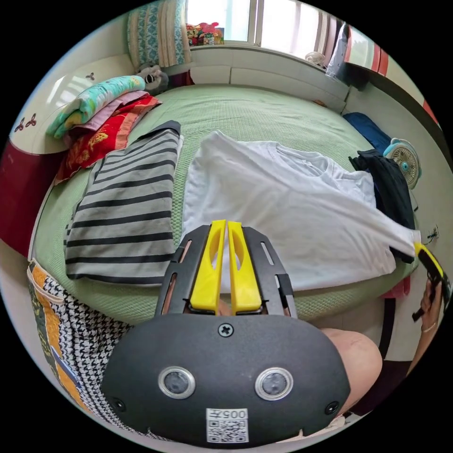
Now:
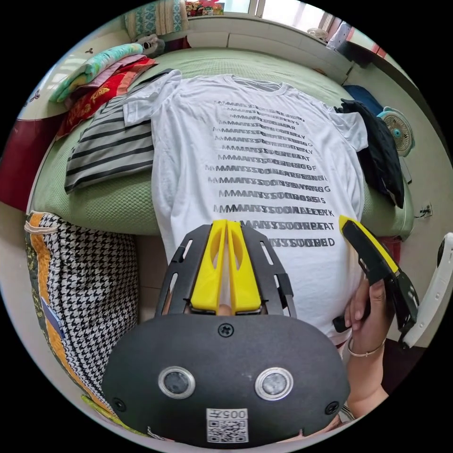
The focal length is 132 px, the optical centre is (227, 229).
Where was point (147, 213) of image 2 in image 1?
hidden
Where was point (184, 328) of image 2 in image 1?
on the gripper
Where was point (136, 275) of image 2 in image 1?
hidden
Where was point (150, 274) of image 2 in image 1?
hidden
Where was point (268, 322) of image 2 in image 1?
on the gripper
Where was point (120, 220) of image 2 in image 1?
[135, 321]
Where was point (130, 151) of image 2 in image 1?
[135, 257]
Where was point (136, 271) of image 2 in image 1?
hidden
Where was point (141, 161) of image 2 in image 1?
[150, 274]
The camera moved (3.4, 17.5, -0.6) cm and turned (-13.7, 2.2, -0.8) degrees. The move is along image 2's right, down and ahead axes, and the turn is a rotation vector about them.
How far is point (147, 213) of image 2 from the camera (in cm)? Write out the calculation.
In image 1: hidden, so can't triangulate
Depth by eye: about 25.3 cm
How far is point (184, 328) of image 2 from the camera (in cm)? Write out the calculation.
In image 1: it moves with the camera, so can't triangulate
Depth by eye: about 4.6 cm
